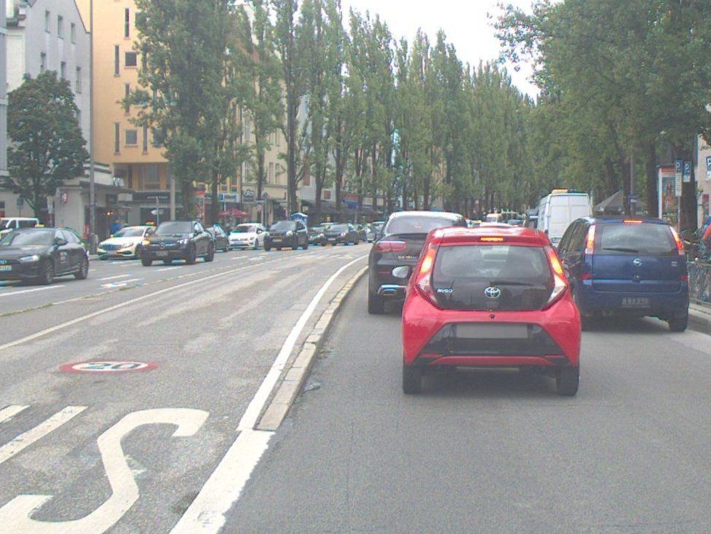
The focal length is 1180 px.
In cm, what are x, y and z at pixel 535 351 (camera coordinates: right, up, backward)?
(157, -70, -1015)

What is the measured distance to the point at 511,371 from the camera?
1051cm

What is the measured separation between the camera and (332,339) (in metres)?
15.4

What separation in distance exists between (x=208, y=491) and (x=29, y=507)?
98 cm

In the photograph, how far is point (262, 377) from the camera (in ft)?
37.3

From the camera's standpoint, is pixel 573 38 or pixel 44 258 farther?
pixel 573 38

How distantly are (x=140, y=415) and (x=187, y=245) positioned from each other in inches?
1373

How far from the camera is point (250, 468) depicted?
7485 mm

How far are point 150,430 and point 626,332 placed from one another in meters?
9.49

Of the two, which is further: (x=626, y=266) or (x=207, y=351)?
(x=626, y=266)

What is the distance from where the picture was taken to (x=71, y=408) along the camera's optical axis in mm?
9687

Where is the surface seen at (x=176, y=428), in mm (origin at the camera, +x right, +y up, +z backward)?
(-1321, -1142, -8890)

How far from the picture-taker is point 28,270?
99.8ft

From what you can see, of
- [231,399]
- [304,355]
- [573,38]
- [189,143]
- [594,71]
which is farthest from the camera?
[189,143]

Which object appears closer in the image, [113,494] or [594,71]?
[113,494]

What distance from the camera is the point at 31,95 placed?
77.6 m

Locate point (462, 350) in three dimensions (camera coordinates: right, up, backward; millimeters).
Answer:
(937, -699, -10296)

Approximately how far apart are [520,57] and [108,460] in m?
33.1

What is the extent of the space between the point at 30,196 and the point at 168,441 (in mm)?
73405

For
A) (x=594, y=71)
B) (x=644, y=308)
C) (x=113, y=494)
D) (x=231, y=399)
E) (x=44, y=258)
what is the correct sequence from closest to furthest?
1. (x=113, y=494)
2. (x=231, y=399)
3. (x=644, y=308)
4. (x=44, y=258)
5. (x=594, y=71)

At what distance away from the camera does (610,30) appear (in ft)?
122

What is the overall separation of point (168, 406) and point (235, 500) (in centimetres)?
316

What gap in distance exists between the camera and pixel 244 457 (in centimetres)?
783
